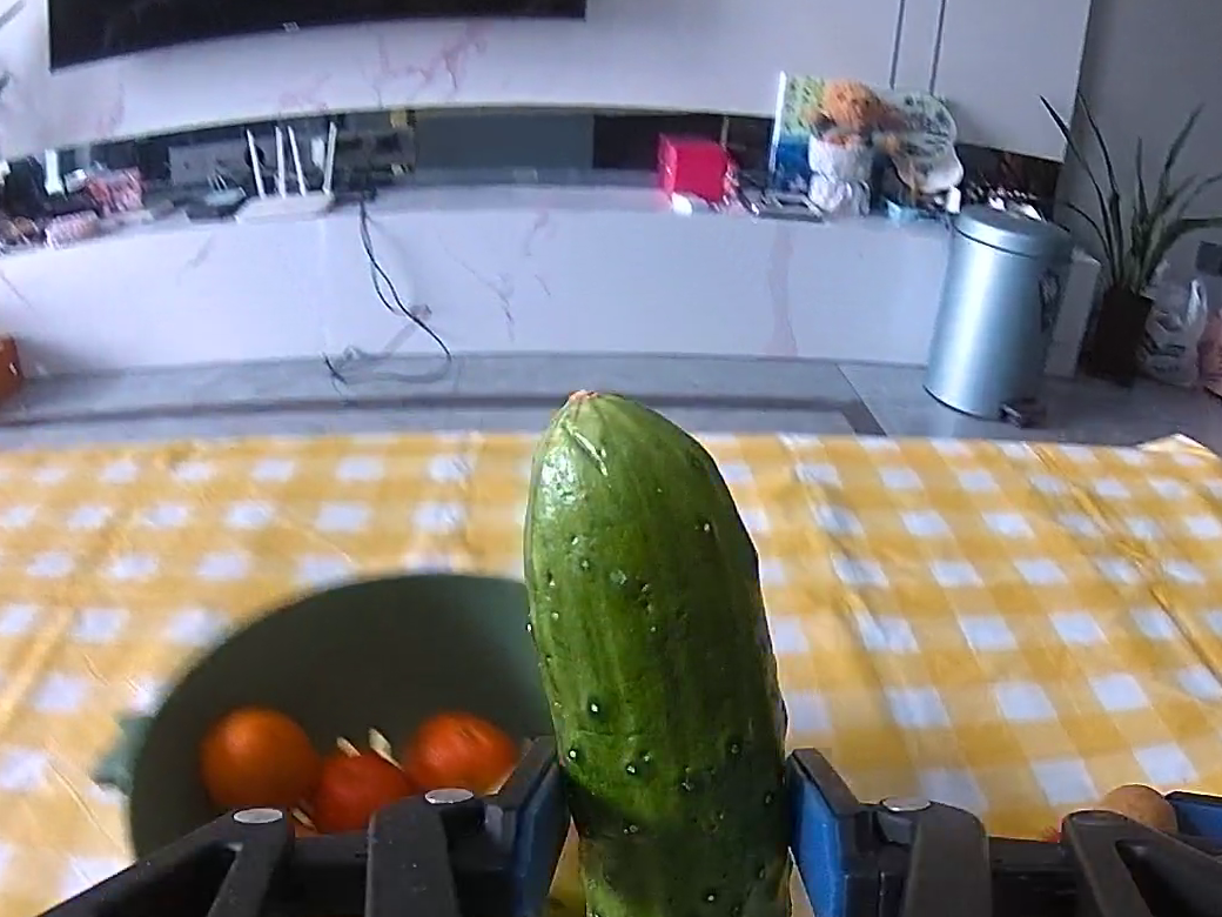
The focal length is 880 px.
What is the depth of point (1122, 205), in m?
1.901
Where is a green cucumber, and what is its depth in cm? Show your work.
Position in the image: (652, 642)
Edge pixels: (551, 719), (775, 679)
Apparent size = √((775 - 551)² + (719 - 679)²) = 228 px
Real size ≈ 3.4 cm
Depth = focal length × real size / apparent size = 880 × 3.4 / 228 = 13.1 cm
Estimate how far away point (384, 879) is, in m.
0.082
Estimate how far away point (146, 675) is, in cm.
38.8
